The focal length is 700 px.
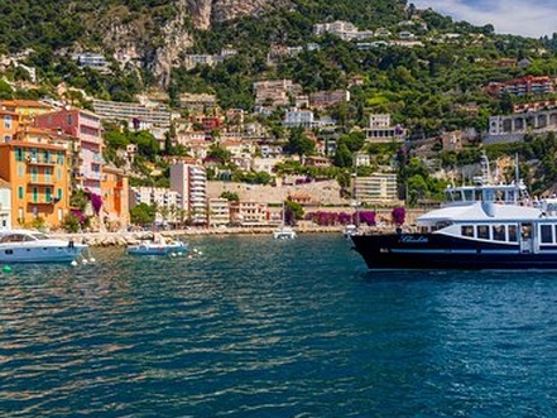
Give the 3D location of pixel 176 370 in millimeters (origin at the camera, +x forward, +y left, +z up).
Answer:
(14453, 2147, -3389)

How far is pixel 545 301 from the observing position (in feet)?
85.6

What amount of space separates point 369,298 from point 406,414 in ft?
49.8

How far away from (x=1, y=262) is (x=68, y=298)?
17.4 metres

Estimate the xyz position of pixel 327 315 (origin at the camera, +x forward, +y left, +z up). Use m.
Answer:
(22.44, -1.57, -3.42)

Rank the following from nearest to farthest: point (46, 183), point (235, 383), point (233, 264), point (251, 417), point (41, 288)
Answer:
point (251, 417) < point (235, 383) < point (41, 288) < point (233, 264) < point (46, 183)

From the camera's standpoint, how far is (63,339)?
1817 centimetres

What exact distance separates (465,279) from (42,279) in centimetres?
2062

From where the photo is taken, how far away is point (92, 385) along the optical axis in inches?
517

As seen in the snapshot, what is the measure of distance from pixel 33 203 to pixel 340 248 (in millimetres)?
30046

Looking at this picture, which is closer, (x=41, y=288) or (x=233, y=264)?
(x=41, y=288)

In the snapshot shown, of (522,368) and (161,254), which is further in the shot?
(161,254)

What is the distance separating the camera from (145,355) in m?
16.0

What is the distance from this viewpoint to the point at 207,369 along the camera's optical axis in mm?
14619

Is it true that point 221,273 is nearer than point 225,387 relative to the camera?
No

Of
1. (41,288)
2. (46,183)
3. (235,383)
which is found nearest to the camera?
(235,383)

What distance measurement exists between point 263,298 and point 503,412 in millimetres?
16111

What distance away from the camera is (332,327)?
1994 cm

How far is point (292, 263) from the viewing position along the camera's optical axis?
46.7m

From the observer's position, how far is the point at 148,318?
21.7 m

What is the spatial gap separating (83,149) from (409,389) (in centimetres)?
7129

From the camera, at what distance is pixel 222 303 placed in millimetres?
25584

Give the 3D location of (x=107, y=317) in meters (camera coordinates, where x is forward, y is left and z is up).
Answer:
(21.96, 5.44, -3.47)
